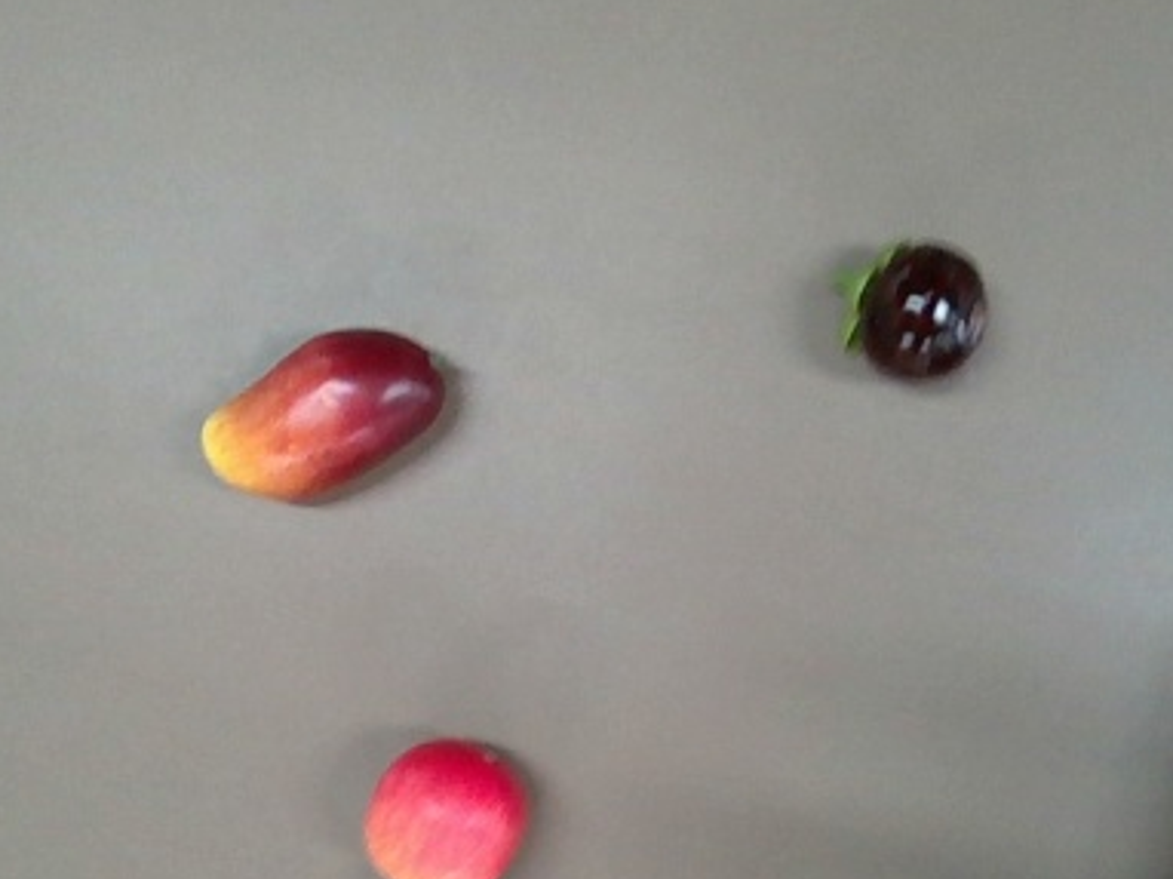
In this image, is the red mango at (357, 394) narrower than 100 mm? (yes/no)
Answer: Yes
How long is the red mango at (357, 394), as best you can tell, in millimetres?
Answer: Approx. 113 mm
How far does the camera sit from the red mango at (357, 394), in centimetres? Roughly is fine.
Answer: Approx. 55 cm
